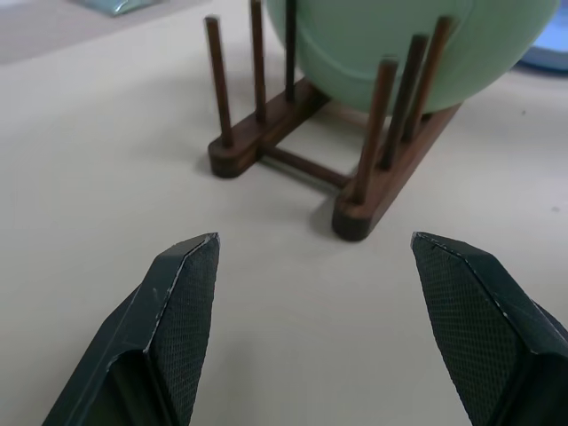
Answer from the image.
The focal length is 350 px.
Query: what is distance between the wooden dish rack near (355,191) and the spot at (407,186)
Answer in a sentence.
Result: The 3D distance between the wooden dish rack near (355,191) and the spot at (407,186) comes to 0.060 meters.
Query: Range to the spot at (354,83)? Answer in a sentence.
Result: Relative to the camera, the spot at (354,83) sits at a depth of 0.245 meters.
Query: Distance from the spot at (475,74) to the spot at (194,310)? Answer in a sentence.
Result: The actual distance between the spot at (194,310) and the spot at (475,74) is close to 0.212 meters.
Query: Which is nearer to the camera, would you say: the wooden dish rack near (355,191) or the spot at (194,310)? Answer in a sentence.
Result: In the comparison between the wooden dish rack near (355,191) and the spot at (194,310), the closer to the camera is the spot at (194,310).
Query: At what distance from the camera does the spot at (366,146) appear? Answer in a sentence.
Result: The range from the camera to the spot at (366,146) is 0.171 meters.
Query: Compare the spot at (475,74) with the spot at (519,319): which one is closer to the camera? Answer in a sentence.
Result: Between the spot at (475,74) and the spot at (519,319), the one that comes first in depth is the spot at (519,319).
Query: Estimate, in the real 3D scene, the distance from the spot at (354,83) to the spot at (366,146). Answer in a sentence.
Result: In the real scene, the spot at (354,83) and the spot at (366,146) are separated by 0.095 meters, point to point.
Query: The spot at (500,343) — depth? Answer in a sentence.
Result: The camera is separated from the spot at (500,343) by 0.064 meters.
